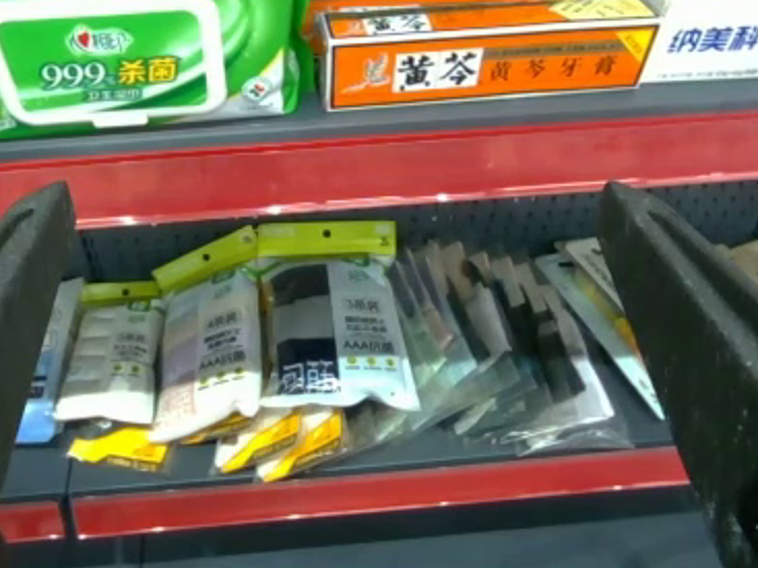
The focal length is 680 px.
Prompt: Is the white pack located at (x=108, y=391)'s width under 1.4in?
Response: no

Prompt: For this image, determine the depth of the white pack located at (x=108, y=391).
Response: It's about 26.8in away.

